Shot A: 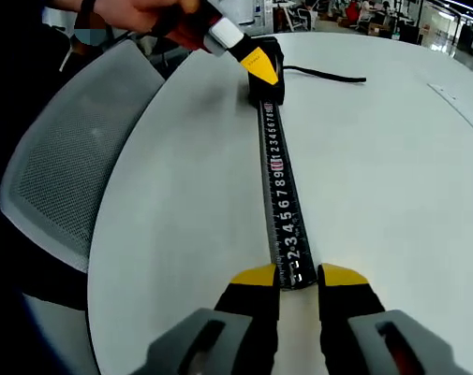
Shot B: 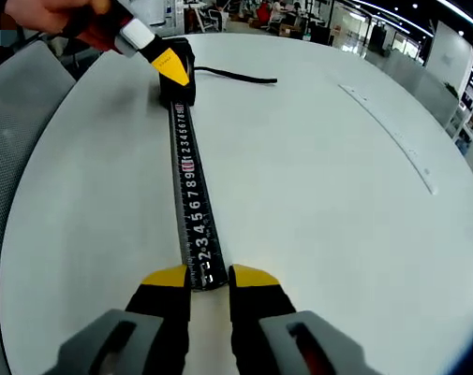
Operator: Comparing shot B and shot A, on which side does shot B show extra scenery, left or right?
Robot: right
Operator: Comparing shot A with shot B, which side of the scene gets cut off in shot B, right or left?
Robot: left
